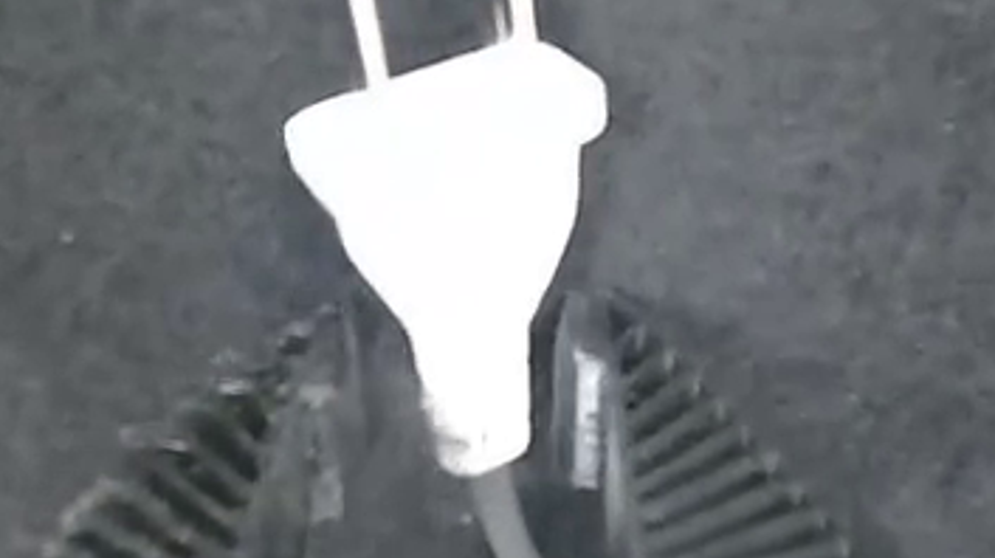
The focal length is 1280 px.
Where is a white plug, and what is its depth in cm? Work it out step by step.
Pixel: (443, 164)
Edges: (345, 245), (603, 119)
Apparent size = √((603 − 345)² + (245 − 119)²) = 287 px
True size ≈ 2.5 cm
Distance from the camera = focal length × true size ÷ apparent size = 1280 × 2.5 ÷ 287 = 11.1 cm
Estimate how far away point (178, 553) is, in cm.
9.4
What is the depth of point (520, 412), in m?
0.119
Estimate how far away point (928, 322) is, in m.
0.123
